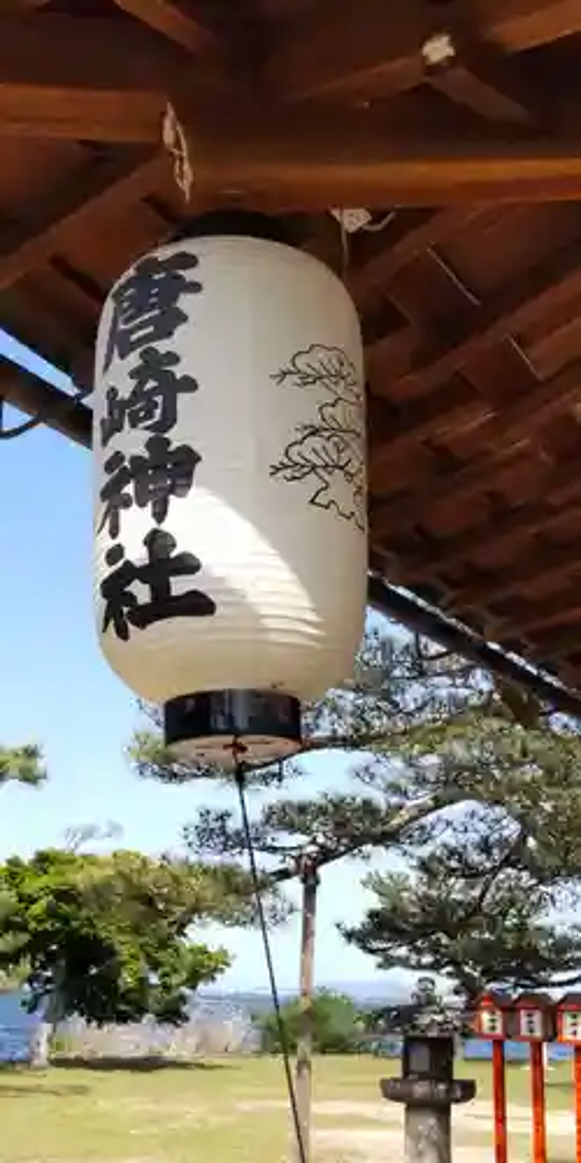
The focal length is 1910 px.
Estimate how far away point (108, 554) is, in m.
3.053
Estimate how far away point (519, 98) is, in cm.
300.3
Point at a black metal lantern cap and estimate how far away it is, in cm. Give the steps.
Position in the image: (233, 726)
Opposite edges: (163, 726), (298, 726)
Apparent span = 298 - 163 = 135 px
True span ~ 20.6 cm
Depth = focal length * true span / apparent span = 1910 * 20.6 / 135 = 291.5 cm
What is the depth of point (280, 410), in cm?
298.9
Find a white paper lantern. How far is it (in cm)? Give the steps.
Position in the image: (228, 489)
Opposite edges: (219, 759), (228, 238)
Apparent span = sqrt((228 - 219)**2 + (759 - 238)**2) = 521 px
True span ~ 81.7 cm
Depth = focal length * true span / apparent span = 1910 * 81.7 / 521 = 299.5 cm
